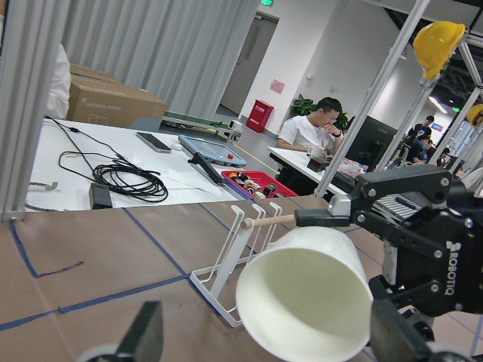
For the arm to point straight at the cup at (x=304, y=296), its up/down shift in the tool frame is 3.5 cm down.
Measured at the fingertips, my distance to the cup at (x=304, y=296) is 10.0 cm.
